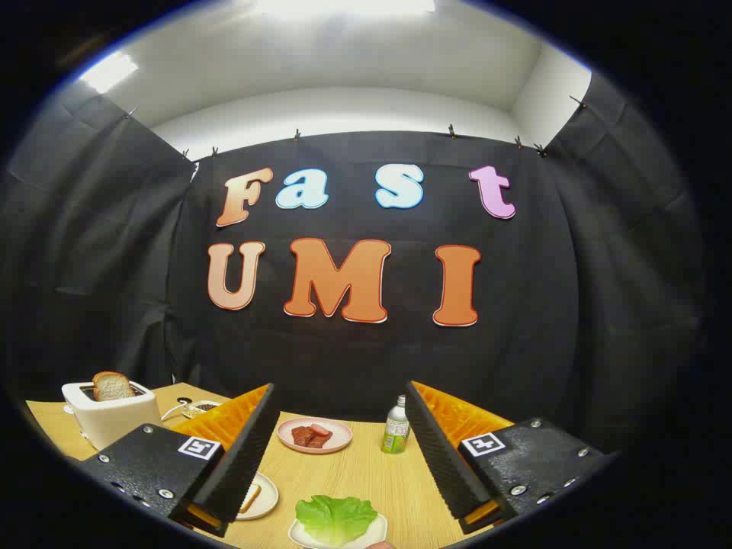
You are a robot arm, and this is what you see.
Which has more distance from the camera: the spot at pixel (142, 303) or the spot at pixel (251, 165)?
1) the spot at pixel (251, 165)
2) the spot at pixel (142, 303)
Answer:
1
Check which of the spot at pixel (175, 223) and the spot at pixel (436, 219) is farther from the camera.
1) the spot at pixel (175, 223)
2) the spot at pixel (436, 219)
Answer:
1
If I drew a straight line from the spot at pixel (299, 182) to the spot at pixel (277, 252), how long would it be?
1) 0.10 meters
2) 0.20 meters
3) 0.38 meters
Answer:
3
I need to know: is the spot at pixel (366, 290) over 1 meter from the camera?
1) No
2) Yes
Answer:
1
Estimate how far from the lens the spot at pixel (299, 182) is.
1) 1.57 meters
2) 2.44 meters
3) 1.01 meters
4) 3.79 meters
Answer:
3
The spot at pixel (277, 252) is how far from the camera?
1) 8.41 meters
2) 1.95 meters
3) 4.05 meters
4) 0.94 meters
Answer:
4
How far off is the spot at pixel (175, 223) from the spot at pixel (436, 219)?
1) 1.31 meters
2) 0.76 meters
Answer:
1
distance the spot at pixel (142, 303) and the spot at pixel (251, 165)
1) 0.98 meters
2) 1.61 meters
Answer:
1
